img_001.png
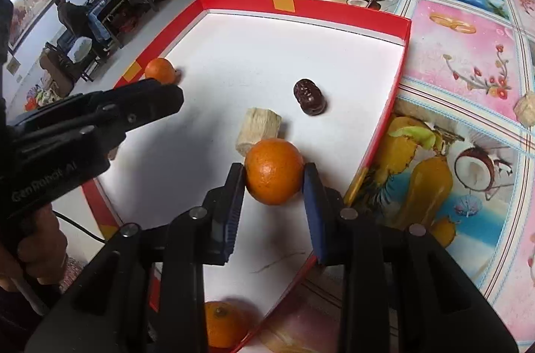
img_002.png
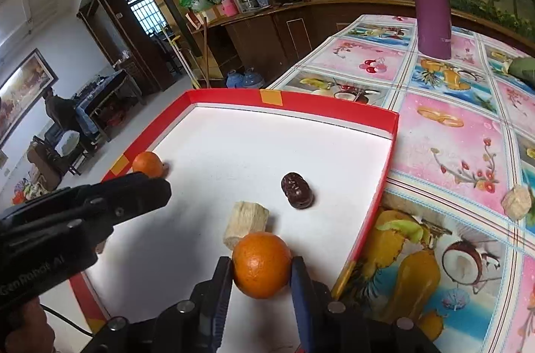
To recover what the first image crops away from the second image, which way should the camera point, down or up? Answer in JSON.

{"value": "up"}

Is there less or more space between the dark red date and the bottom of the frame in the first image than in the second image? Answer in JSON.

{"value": "more"}

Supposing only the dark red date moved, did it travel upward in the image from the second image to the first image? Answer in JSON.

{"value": "yes"}

